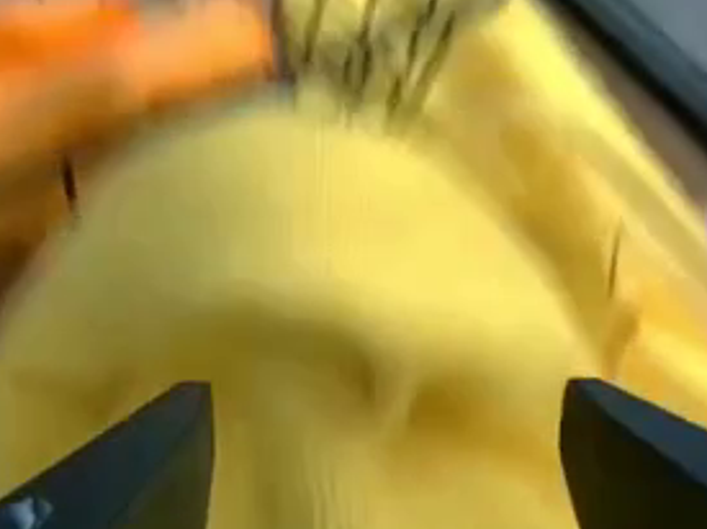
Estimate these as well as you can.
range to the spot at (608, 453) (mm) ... 93
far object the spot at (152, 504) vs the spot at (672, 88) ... spot at (672, 88)
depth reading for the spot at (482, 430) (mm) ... 168
